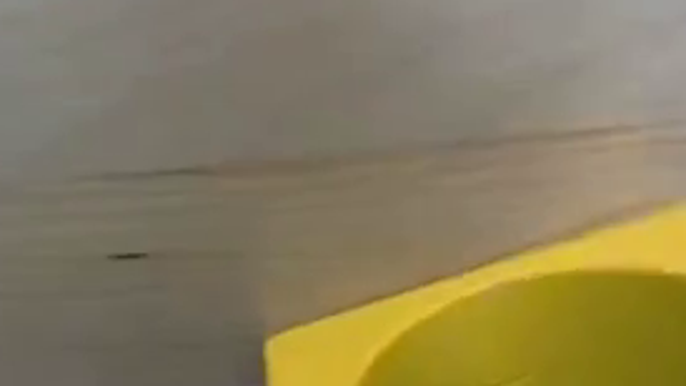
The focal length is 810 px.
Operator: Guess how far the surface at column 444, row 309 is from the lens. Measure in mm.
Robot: 102
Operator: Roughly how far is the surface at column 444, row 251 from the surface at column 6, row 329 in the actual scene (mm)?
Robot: 60
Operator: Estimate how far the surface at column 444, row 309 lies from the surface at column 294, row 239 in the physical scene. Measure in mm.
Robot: 21
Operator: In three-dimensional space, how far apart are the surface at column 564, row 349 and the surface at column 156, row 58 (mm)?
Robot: 62
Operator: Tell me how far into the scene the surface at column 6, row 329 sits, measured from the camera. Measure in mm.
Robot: 104
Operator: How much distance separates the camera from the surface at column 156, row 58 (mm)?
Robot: 98
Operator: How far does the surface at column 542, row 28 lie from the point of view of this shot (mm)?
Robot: 103
